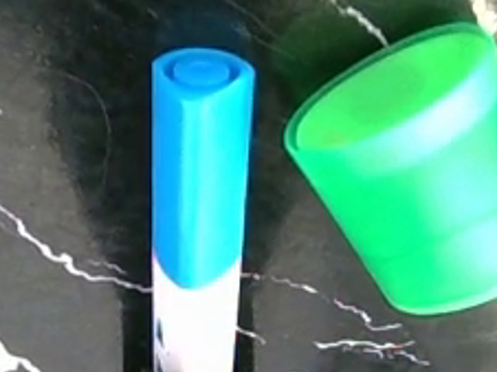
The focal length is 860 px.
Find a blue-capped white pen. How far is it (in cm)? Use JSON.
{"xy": [201, 86], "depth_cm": 9.9}
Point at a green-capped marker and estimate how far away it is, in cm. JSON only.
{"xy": [421, 152], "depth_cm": 9.7}
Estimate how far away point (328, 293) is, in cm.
13.6
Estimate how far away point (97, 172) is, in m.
0.119
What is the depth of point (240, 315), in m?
0.139
